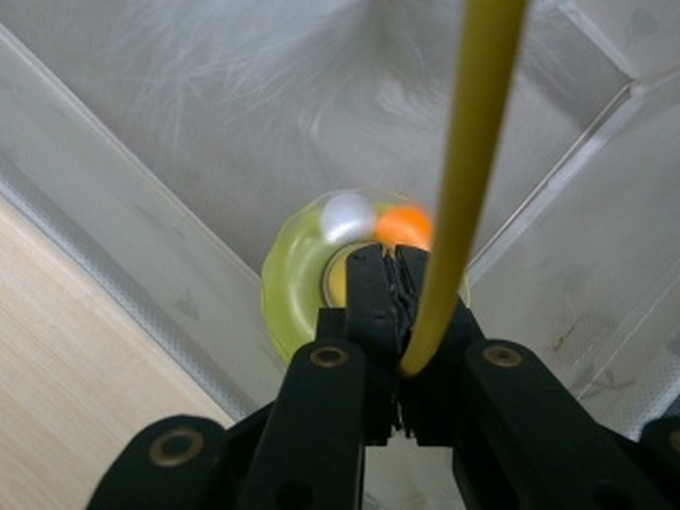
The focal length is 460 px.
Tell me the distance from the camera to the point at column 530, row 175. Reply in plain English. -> It's roughly 0.306 metres from the lens.
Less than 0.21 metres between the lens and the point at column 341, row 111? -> No.
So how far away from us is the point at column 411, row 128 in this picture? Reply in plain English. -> Around 0.305 metres.
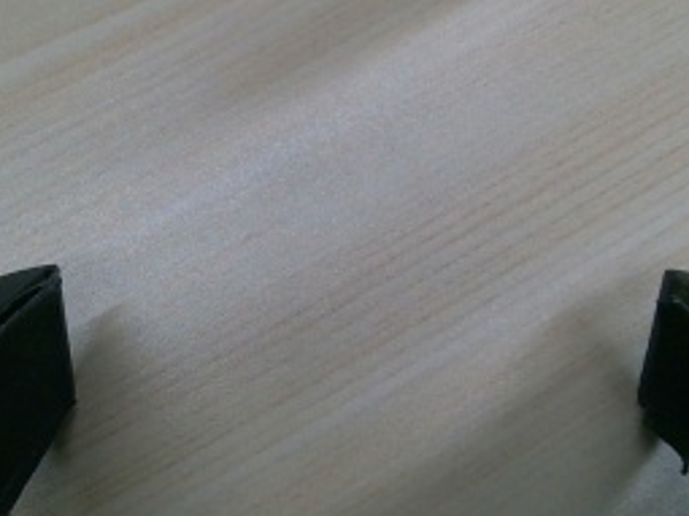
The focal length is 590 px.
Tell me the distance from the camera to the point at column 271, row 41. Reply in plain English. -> It's roughly 0.121 metres from the lens.
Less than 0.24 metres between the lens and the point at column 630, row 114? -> Yes.
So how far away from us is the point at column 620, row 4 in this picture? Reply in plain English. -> Around 0.128 metres.
